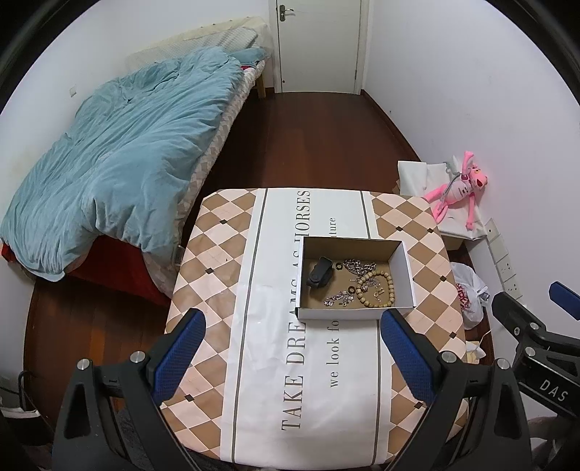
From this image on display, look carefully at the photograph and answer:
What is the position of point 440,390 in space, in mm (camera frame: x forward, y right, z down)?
(50, 50, 48)

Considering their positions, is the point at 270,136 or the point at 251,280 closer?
the point at 251,280

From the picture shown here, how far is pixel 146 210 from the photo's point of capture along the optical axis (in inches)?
15.04

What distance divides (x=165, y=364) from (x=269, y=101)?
233.9 cm

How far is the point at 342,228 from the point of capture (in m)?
0.454

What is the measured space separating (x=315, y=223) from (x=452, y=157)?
3.059 feet

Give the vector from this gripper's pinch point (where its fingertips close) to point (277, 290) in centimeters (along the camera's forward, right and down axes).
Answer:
(25.8, -2.4, 4.2)

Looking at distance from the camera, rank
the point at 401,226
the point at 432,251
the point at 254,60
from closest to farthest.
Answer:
the point at 432,251 < the point at 401,226 < the point at 254,60

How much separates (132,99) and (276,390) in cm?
185.5

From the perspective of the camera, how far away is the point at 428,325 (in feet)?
1.097

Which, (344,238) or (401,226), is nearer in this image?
(344,238)

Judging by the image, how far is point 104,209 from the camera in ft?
1.100

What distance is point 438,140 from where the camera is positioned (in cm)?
93.2

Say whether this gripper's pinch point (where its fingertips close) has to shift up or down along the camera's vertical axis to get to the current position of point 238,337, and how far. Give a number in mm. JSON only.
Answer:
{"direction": "down", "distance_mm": 118}

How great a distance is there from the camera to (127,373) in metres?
0.055

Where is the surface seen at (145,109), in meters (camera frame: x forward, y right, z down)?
(0.705, -0.660, -0.620)

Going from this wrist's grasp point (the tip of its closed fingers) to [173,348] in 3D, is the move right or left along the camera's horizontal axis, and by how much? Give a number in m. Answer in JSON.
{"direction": "left", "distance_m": 0.049}

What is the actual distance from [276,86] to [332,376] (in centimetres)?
253.4

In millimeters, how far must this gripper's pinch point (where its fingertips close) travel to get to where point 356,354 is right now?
261

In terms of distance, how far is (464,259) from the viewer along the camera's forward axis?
815mm

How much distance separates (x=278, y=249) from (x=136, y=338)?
0.817 meters

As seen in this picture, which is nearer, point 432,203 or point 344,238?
point 344,238

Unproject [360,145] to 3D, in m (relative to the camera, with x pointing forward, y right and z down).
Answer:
(1.399, 0.487, -0.711)

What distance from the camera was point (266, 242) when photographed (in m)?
0.442

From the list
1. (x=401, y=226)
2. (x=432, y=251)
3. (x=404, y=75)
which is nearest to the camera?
(x=432, y=251)

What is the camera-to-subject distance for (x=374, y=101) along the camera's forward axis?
1.728 m

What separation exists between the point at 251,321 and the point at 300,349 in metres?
0.095
